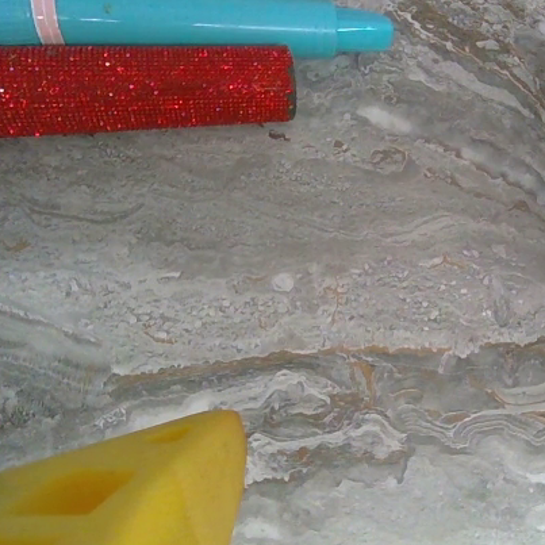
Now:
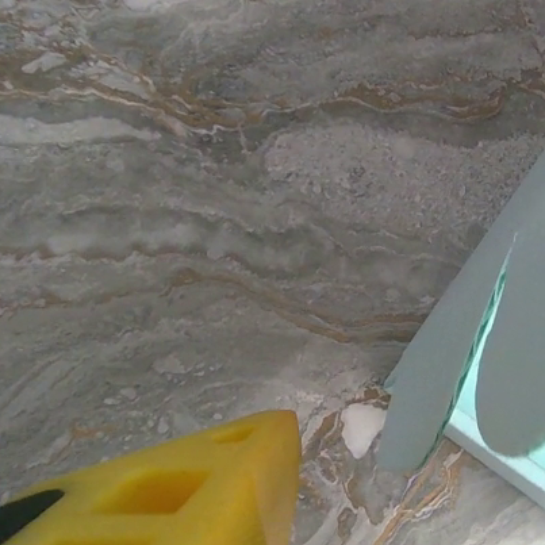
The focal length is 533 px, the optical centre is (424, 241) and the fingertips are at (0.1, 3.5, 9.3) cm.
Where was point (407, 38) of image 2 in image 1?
out of view
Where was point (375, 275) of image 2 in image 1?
out of view
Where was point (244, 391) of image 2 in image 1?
[531, 286]
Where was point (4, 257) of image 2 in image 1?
[439, 146]
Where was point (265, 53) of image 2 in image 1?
out of view
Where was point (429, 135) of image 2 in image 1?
out of view
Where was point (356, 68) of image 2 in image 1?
out of view
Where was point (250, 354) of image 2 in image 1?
[540, 268]
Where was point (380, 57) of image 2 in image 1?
out of view
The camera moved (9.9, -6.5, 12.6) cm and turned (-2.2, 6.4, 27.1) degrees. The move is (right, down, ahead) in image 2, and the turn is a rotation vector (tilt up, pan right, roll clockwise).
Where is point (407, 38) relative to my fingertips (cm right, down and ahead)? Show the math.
Match in image 1: out of view, so can't triangulate
Depth ≈ 28.1 cm
Right of the camera = (x - centre x) · depth / focal length = (407 - 424) · 28.1 / 533 = -0.9 cm
Down from the camera = (y - centre y) · depth / focal length = (38 - 241) · 28.1 / 533 = -10.7 cm
From the fingertips = (right, down, depth) - fingertips = (-0.9, -10.7, 28.1) - (0.1, 3.5, 9.3) = (-1.0, -14.2, 18.8) cm
Is that point where the fingertips would close? no
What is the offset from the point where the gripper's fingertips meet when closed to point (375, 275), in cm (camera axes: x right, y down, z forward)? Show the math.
Match in image 1: out of view, so can't triangulate
Depth ≈ 22.8 cm
Right of the camera = (x - centre x) · depth / focal length = (375 - 424) · 22.8 / 533 = -2.1 cm
Down from the camera = (y - centre y) · depth / focal length = (275 - 241) · 22.8 / 533 = 1.5 cm
From the fingertips = (right, down, depth) - fingertips = (-2.1, 1.5, 22.8) - (0.1, 3.5, 9.3) = (-2.2, -2.0, 13.5) cm
Is that point where the fingertips would close? no
